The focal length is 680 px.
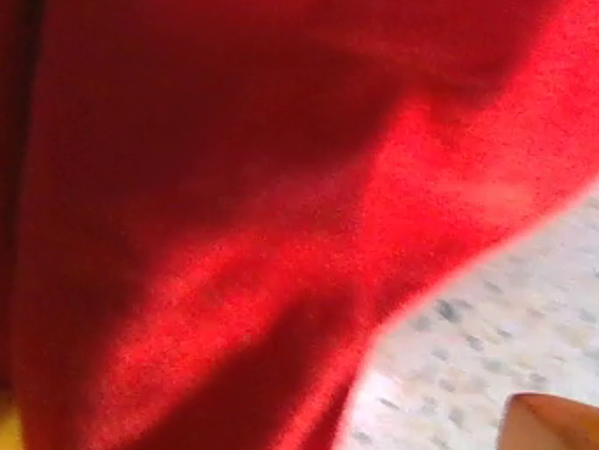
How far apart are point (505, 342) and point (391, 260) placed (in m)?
0.042

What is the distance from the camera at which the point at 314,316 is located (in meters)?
0.097

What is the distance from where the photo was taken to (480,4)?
0.338 feet

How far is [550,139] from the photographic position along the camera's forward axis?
119 mm

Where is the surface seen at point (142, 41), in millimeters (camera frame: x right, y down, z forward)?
(-19, -22, 80)

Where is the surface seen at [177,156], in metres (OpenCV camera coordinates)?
(-0.015, -0.008, 0.082)

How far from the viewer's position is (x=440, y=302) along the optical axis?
0.129 m

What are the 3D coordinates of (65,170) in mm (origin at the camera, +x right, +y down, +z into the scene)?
(-27, -6, 78)

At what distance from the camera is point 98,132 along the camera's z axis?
0.259ft

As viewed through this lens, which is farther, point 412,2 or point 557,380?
point 557,380

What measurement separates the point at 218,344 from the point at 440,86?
50mm

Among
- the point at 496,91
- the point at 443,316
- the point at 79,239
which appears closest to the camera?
the point at 79,239

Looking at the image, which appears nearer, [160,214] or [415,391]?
[160,214]

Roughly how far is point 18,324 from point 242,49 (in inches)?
1.73

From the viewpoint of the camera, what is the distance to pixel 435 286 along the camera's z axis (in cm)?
12.4

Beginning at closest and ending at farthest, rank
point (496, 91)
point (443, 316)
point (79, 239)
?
point (79, 239)
point (496, 91)
point (443, 316)

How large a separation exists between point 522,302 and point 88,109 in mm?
94

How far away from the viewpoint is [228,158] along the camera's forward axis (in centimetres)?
8.5

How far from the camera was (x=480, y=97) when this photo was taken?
106 millimetres

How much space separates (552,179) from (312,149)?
0.055 metres

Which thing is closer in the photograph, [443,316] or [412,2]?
[412,2]

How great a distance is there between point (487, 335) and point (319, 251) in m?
0.054

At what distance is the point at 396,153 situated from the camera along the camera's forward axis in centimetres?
10.0
